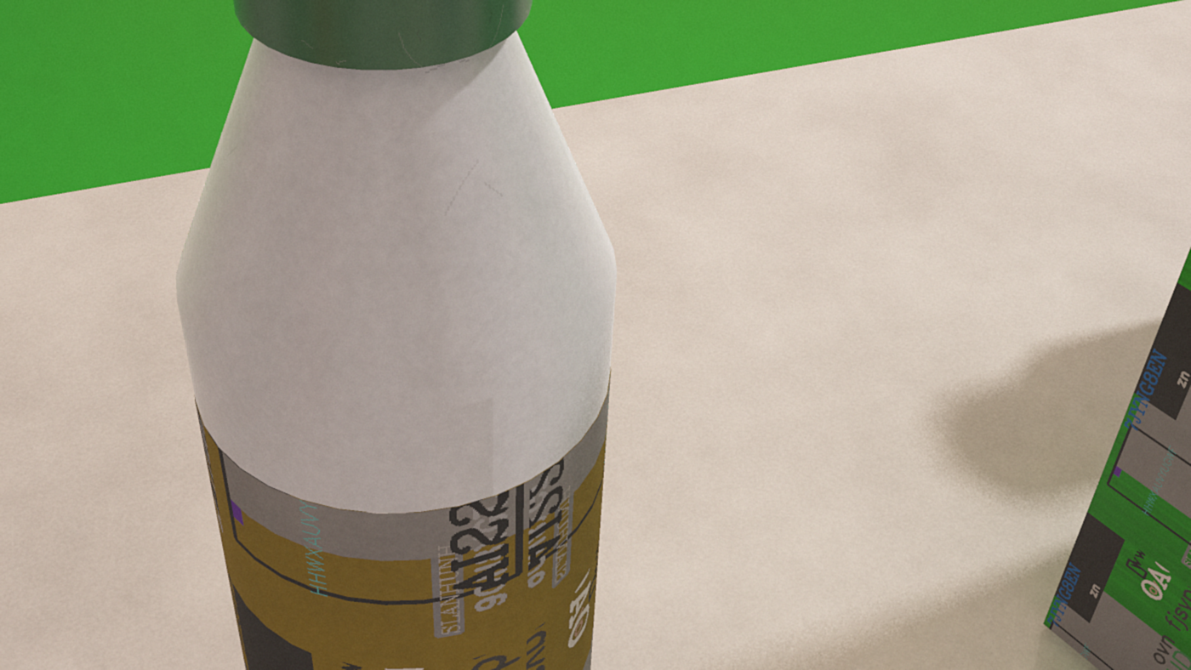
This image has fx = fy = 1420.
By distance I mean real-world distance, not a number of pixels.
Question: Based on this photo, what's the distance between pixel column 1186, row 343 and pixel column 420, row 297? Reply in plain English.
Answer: Measured in 3D, the distance from pixel column 1186, row 343 to pixel column 420, row 297 is 0.129 metres.

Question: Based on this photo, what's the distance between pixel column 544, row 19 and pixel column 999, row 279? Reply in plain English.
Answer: Measured in 3D, the distance from pixel column 544, row 19 to pixel column 999, row 279 is 1.414 metres.

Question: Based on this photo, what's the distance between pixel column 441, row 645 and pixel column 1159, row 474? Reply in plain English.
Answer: Measured in 3D, the distance from pixel column 441, row 645 to pixel column 1159, row 474 is 0.124 metres.

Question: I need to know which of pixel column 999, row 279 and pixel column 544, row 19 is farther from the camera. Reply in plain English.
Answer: Measured from the camera, the farther of pixel column 999, row 279 and pixel column 544, row 19 is pixel column 544, row 19.

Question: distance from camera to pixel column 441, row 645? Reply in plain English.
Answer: Measured from the camera, pixel column 441, row 645 is 0.173 metres away.

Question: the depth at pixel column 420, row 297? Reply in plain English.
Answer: The distance from the camera to pixel column 420, row 297 is 0.144 metres.

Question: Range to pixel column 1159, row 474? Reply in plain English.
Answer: As far as I can tell, pixel column 1159, row 474 is 0.229 metres from the camera.

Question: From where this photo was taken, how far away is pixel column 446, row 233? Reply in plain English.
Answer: The camera sees pixel column 446, row 233 at a depth of 0.142 metres.

